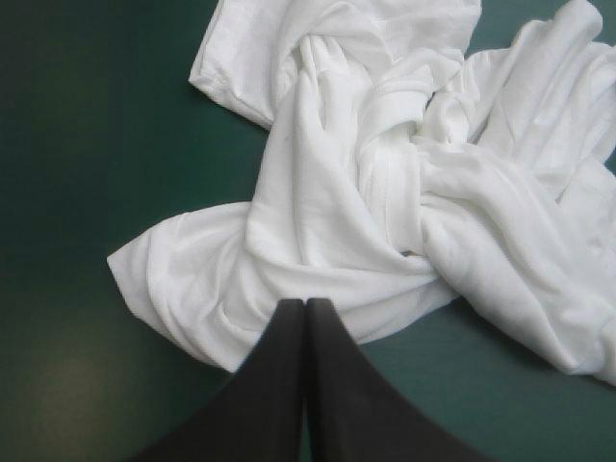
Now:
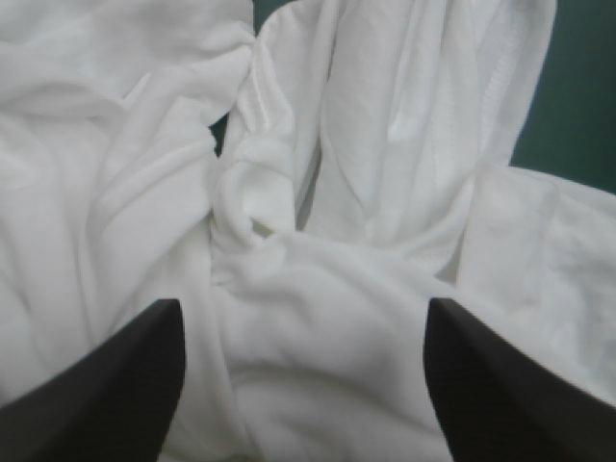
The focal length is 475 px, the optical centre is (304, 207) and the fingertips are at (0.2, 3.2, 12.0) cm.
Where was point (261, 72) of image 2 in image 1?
[466, 73]
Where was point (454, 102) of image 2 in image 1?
[570, 127]
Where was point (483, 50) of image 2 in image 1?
[592, 108]
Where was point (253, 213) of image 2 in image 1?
[449, 126]
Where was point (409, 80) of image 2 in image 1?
[549, 102]
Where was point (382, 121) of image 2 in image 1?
[534, 106]
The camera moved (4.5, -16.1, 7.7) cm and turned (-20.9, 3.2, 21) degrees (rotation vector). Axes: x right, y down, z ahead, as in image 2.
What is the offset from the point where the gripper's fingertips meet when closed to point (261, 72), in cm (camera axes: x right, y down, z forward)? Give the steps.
In image 1: (466, 73)
Lens distortion: small
Without the rotation = (466, 73) rotated by (20.9, -3.2, -21) degrees = (363, -198)
Parallax in y = -198 − 72 = -270 px
Pixels from centre = -198 − 207 = -405 px
Depth = (focal length × move down − pixels from centre × move ahead) / parallax = (475 × (-16.1) − (-405) × 7.7) / (-270) = (-7647.5 − (-3118.5)) / (-270) = -4529 / (-270) = 16.8 cm
Right of the camera = (x − centre x) × depth / focal length = (261 − 304) × 16.8 / 475 = -1.5 cm
Down from the camera = (y − centre y) × depth / focal length = (72 − 207) × 16.8 / 475 = -4.8 cm
From the fingertips = (right, down, depth) − fingertips = (-1.5, -4.8, 16.8) − (0.2, 3.2, 12.0) = (-1.7, -8.0, 4.8) cm
Would the fingertips close on that exact spot? no
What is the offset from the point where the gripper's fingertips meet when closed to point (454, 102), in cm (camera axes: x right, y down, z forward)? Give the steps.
In image 1: (570, 127)
Lens distortion: small
Without the rotation = (570, 127) rotated by (20.9, -3.2, -21) degrees = (494, -169)
Parallax in y = -169 − 102 = -271 px
Pixels from centre = -169 − 207 = -376 px
Depth = (focal length × move down − pixels from centre × move ahead) / parallax = (475 × (-16.1) − (-376) × 7.7) / (-271) = (-7647.5 − (-2895.2)) / (-271) = -4752.3 / (-271) = 17.5 cm
Right of the camera = (x − centre x) × depth / focal length = (454 − 304) × 17.5 / 475 = 5.5 cm
Down from the camera = (y − centre y) × depth / focal length = (102 − 207) × 17.5 / 475 = -3.9 cm
From the fingertips = (right, down, depth) − fingertips = (5.5, -3.9, 17.5) − (0.2, 3.2, 12.0) = (5.3, -7.1, 5.5) cm
Would the fingertips close on that exact spot? no
